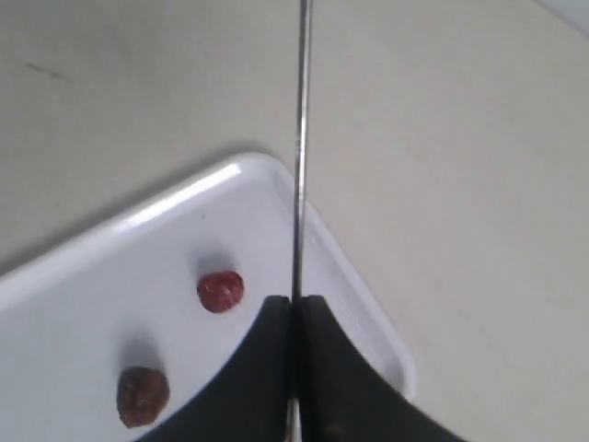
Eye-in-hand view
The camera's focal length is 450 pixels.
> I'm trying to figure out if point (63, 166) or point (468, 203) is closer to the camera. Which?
Point (468, 203).
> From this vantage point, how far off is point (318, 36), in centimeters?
35.9 cm.
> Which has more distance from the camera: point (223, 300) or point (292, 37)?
Point (292, 37).
